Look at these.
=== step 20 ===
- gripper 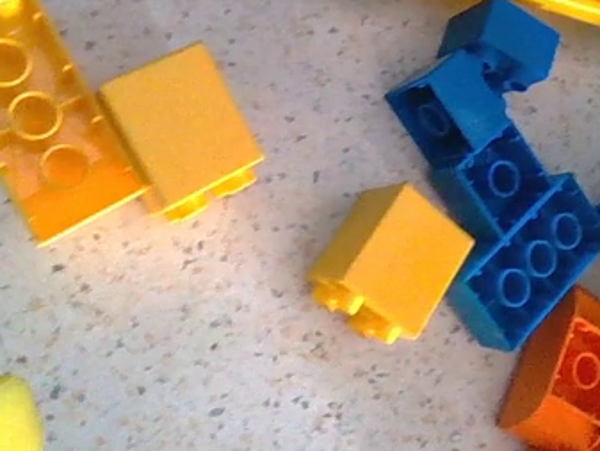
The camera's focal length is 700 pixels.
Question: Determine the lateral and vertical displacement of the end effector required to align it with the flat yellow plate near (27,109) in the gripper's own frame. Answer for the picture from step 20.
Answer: Approximately 9.5 centimeters to the left and 0.1 centimeters up.

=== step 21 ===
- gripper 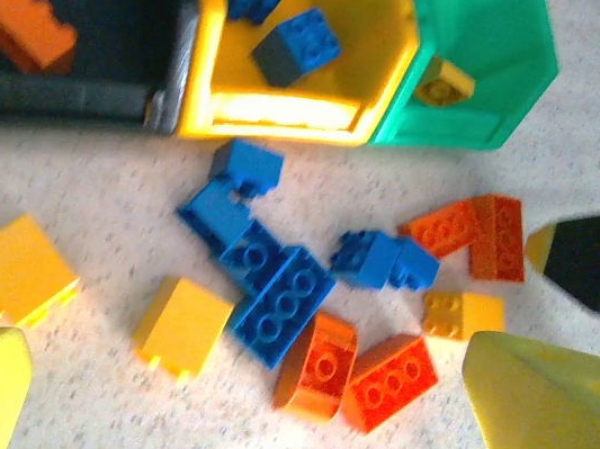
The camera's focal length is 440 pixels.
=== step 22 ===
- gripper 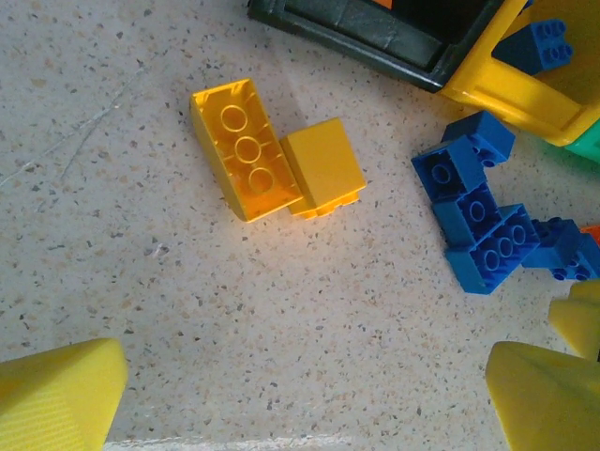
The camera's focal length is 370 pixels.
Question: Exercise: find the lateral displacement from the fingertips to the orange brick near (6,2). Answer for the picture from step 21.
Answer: 11.0 centimeters to the left, approximately.

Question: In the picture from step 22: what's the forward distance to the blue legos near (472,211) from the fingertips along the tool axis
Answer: 14.9 centimeters.

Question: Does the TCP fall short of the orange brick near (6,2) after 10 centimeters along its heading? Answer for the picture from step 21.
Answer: yes

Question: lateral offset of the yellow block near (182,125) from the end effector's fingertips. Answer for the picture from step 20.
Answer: Roughly 5.5 centimeters to the left.

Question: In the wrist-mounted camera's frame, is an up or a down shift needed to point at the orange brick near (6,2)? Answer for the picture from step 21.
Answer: Direction: up.

